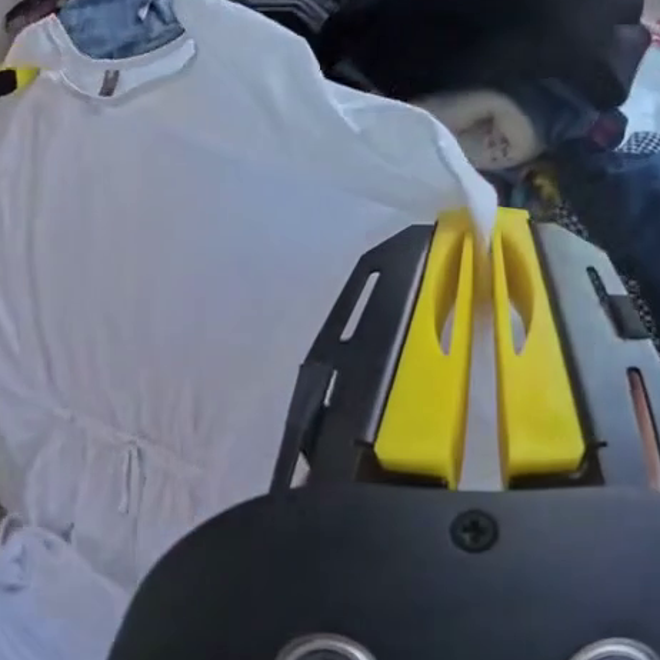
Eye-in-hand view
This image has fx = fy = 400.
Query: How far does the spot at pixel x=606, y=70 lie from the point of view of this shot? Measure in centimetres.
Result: Roughly 28cm
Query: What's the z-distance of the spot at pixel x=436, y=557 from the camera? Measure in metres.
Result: Roughly 0.05m
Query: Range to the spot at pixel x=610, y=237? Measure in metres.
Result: Roughly 0.36m
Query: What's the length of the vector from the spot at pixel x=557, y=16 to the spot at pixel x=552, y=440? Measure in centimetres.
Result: Roughly 43cm
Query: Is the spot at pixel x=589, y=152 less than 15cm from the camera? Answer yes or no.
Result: No
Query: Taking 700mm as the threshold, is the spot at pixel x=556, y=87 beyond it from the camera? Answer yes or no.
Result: No
